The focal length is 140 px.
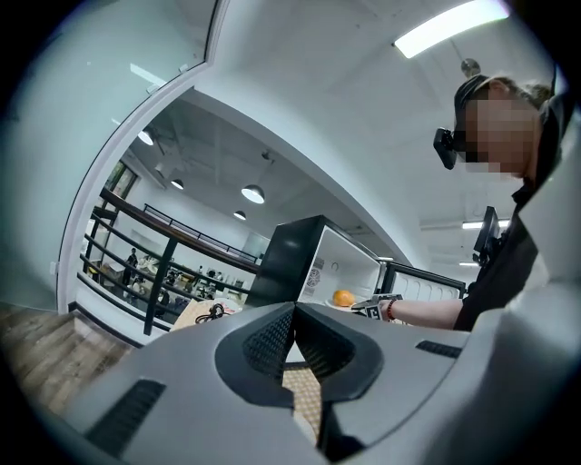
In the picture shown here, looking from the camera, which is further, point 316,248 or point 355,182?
point 355,182

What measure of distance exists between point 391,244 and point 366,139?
2029 mm

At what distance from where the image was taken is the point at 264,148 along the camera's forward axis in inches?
102.15

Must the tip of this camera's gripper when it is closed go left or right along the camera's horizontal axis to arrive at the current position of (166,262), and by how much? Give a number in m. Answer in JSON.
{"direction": "left", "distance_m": 0.951}

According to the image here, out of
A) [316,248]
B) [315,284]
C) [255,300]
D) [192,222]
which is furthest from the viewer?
[192,222]

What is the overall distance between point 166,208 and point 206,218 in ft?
5.79

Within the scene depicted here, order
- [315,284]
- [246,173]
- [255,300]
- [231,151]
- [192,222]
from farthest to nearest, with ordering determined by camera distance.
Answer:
[192,222]
[246,173]
[231,151]
[315,284]
[255,300]

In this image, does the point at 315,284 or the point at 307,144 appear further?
the point at 307,144

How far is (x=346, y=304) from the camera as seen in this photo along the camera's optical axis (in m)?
0.51

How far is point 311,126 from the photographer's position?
143.5cm

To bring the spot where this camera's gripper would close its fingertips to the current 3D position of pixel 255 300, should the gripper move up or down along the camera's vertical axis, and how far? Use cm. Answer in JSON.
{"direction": "down", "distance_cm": 21.6}

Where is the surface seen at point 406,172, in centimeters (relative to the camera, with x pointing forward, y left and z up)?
(228.9, -242.2, 133.1)

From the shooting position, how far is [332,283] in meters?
0.69

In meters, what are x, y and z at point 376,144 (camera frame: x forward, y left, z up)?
(2.143, -1.620, 1.738)

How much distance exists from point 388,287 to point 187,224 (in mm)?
6409

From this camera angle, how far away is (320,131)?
149.5cm

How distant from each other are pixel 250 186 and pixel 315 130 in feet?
5.55

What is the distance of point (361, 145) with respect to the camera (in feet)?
6.28

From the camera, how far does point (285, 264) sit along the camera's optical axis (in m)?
0.44

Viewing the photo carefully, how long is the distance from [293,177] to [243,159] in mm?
1332

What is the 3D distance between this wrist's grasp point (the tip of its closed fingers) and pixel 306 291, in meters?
0.54

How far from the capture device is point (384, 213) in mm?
2071

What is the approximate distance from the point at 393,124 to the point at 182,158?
557.7 cm

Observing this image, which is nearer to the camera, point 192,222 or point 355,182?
point 355,182

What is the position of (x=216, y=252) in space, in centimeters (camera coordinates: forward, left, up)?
(93.5, 56.3, -13.2)

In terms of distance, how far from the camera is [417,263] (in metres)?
3.00

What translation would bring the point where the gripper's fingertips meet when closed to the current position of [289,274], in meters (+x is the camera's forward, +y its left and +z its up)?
(0.291, 0.019, -0.068)
